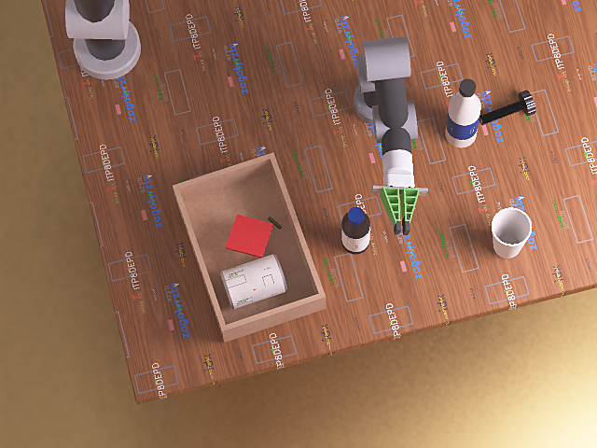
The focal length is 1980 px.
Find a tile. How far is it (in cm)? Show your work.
Location: (249, 236)
Edge pixels: (231, 231), (266, 240)
Size in the image = sqrt((266 - 231)^2 + (240 - 231)^2) = 36 px
Real size: about 6.9 cm
Depth = focal length * real size / size in the image = 1980 * 6.9 / 36 = 379.5 cm
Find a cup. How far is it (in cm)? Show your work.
Location: (510, 231)
Edge pixels: (511, 208), (511, 257)
Size in the image = 257 - 208 = 49 px
Real size: about 9.4 cm
Depth = focal length * real size / size in the image = 1980 * 9.4 / 49 = 379.8 cm
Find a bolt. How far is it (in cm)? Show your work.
Location: (512, 108)
Edge pixels: (479, 121), (532, 100)
Size in the image = sqrt((532 - 479)^2 + (121 - 100)^2) = 57 px
Real size: about 10.8 cm
Depth = focal length * real size / size in the image = 1980 * 10.8 / 57 = 375.2 cm
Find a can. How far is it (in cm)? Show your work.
Location: (253, 281)
Edge pixels: (225, 290), (282, 272)
Size in the image = sqrt((282 - 225)^2 + (290 - 272)^2) = 60 px
Real size: about 11.0 cm
Depth = focal length * real size / size in the image = 1980 * 11.0 / 60 = 363.0 cm
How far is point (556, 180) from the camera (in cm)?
376.8
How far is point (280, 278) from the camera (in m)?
3.643
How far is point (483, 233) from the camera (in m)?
3.737
